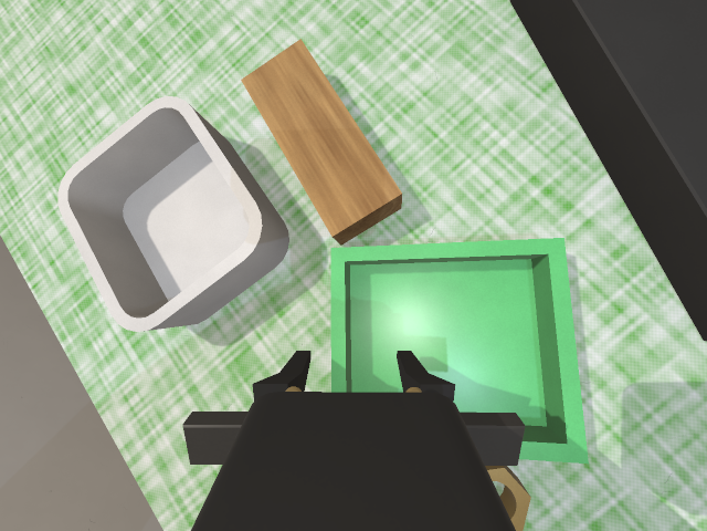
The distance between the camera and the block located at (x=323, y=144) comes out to 14.2 centimeters.
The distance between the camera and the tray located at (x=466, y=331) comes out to 14.0 centimeters.
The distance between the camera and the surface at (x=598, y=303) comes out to 13.5 centimeters.
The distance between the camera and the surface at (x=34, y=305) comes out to 53.5 centimeters.
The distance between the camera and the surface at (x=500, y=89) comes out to 15.4 centimeters.
